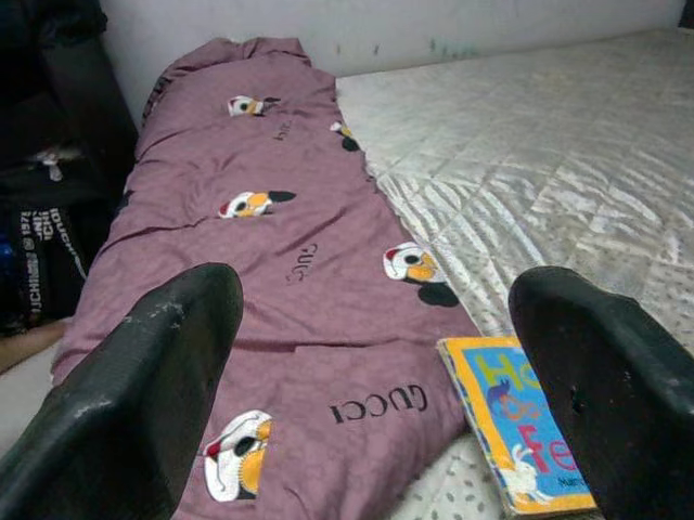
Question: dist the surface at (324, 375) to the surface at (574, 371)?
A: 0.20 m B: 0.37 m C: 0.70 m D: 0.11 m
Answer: B

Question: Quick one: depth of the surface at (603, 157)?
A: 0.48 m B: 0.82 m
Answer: B

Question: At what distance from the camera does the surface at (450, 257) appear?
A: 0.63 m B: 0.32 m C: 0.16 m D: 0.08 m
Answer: A

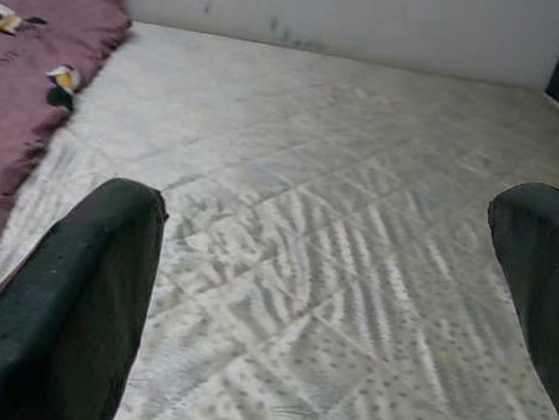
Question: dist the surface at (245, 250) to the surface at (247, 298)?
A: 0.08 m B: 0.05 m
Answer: A

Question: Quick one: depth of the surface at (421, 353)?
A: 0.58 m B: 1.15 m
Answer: A

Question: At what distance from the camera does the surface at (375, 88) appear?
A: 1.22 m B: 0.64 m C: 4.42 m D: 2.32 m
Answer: A

